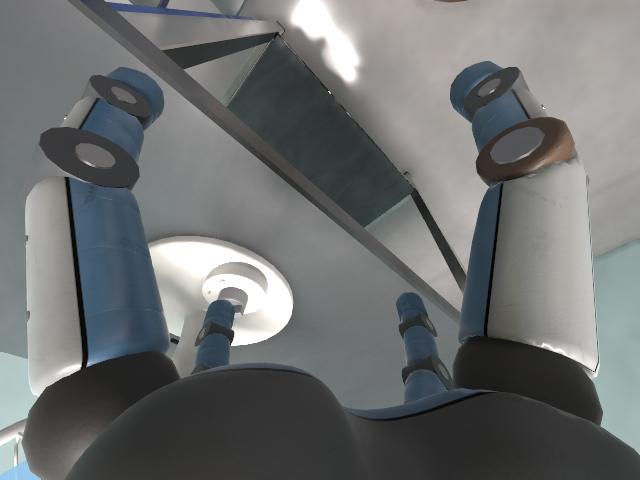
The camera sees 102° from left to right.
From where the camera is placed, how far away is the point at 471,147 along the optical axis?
4.488 ft

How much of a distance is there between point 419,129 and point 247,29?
1001 mm

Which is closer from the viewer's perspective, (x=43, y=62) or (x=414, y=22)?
(x=43, y=62)

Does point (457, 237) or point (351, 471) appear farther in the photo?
point (457, 237)

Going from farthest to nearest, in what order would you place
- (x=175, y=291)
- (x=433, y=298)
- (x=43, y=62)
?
(x=433, y=298), (x=175, y=291), (x=43, y=62)

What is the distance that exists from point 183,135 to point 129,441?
235 millimetres

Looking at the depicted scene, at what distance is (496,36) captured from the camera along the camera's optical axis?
1.08 m

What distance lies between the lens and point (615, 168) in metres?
1.44

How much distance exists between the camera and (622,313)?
1609 millimetres

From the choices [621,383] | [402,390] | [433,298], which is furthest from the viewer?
[621,383]

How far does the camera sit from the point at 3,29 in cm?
17.2

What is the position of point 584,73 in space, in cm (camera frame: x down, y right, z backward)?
(-73.9, 117.4, -115.6)

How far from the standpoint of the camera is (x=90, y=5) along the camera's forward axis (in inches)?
6.70

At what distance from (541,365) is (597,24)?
1.72 metres

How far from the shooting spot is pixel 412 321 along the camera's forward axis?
0.19m

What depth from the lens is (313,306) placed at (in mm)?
361

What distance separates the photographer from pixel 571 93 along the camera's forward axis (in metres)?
1.21

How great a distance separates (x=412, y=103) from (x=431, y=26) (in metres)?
0.28

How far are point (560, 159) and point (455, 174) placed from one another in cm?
160.4

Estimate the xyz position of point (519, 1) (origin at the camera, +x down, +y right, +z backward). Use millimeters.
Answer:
(-923, 772, -1007)

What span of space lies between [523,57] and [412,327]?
1.50 metres

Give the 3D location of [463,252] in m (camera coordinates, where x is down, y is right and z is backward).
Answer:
(0.088, 1.014, -1.841)

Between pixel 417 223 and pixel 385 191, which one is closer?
pixel 385 191
